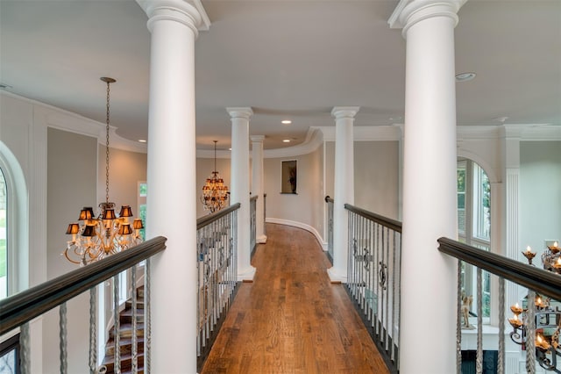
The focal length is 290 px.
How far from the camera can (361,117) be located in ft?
15.8

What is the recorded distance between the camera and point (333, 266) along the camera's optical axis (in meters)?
4.05

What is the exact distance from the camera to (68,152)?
4.86 m

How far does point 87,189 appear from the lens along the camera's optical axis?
537 centimetres

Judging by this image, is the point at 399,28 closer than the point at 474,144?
Yes

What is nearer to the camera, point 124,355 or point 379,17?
point 379,17

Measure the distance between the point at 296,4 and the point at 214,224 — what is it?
68.2 inches

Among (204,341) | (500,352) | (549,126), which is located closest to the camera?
(500,352)

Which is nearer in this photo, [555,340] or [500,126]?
[555,340]

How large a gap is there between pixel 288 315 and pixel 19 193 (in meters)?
3.90

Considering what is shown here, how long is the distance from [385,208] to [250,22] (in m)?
5.13

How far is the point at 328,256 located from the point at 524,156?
4.65 metres

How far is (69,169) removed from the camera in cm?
486

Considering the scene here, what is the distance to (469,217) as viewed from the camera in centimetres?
757

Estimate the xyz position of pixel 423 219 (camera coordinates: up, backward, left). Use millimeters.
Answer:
(-161, -1452, -719)

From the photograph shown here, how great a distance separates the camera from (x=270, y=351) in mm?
2203

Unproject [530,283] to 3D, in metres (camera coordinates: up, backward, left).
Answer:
(-0.30, -0.90, -0.78)

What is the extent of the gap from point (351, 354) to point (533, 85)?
11.4 feet

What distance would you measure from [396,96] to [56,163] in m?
5.10

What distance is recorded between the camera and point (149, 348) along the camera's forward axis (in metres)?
1.48

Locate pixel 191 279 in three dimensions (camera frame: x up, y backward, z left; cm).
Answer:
(-51, -161, 49)

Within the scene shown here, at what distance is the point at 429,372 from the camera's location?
1405 mm

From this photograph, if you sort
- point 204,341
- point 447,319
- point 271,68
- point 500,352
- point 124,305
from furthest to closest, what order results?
1. point 124,305
2. point 271,68
3. point 204,341
4. point 447,319
5. point 500,352
